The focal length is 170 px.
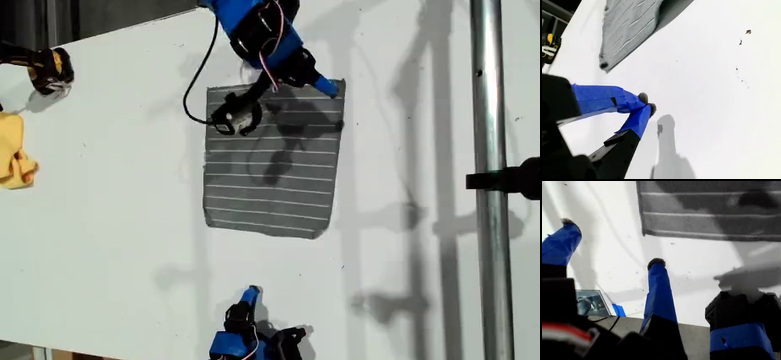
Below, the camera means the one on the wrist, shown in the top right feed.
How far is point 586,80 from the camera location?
13.95 inches

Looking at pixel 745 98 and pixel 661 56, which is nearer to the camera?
pixel 745 98

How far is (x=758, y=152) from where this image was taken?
9.8 centimetres

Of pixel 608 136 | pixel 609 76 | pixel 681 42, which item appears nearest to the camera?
pixel 681 42

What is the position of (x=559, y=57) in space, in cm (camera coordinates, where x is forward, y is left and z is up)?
(71.6, 43.5, 13.7)

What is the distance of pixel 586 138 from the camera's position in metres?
0.262

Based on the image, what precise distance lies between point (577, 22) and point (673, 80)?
1.939 feet

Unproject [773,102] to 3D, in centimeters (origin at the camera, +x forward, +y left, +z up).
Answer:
(10.0, -6.5, -0.8)

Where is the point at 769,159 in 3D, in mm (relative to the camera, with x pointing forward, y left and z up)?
(93, -59, -39)

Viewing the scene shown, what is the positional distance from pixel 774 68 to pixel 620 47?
0.213 m

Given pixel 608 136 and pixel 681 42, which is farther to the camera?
pixel 608 136

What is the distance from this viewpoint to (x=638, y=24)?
0.242 m

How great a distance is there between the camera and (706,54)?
0.145 meters

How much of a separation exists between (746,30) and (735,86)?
4.4cm

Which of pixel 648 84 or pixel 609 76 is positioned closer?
pixel 648 84

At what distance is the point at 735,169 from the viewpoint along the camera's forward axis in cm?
10.4

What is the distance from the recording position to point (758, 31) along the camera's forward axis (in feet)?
0.388

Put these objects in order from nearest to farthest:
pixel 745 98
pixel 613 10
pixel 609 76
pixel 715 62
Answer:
pixel 745 98, pixel 715 62, pixel 609 76, pixel 613 10

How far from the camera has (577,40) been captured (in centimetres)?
52.2

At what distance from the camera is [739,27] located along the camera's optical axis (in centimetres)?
13.0

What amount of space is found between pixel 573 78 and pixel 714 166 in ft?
1.406

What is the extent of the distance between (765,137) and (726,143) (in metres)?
0.024

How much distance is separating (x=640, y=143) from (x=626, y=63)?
0.392 feet
